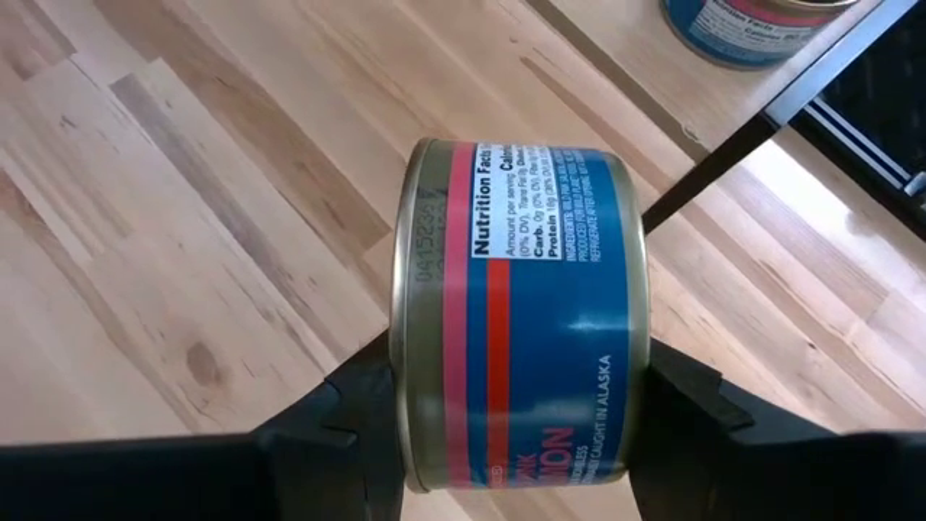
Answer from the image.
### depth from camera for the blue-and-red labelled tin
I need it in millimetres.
Close to 80 millimetres.

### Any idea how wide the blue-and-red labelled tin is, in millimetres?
Best guess: 45 millimetres.

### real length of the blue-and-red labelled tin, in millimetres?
Estimated 69 millimetres.

